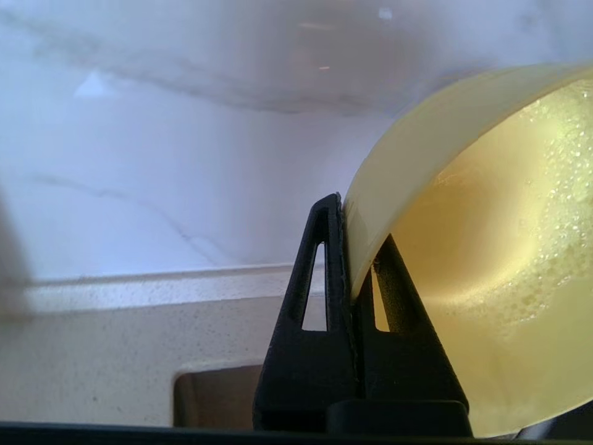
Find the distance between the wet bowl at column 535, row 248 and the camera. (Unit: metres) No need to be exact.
0.16 metres
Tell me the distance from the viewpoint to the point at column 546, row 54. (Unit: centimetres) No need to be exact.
44 centimetres
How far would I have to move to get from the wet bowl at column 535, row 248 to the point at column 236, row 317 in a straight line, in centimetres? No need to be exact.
42 centimetres
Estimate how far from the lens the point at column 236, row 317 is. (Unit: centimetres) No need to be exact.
53 centimetres
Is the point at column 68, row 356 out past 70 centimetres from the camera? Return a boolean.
false
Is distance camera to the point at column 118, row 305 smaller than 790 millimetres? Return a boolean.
true
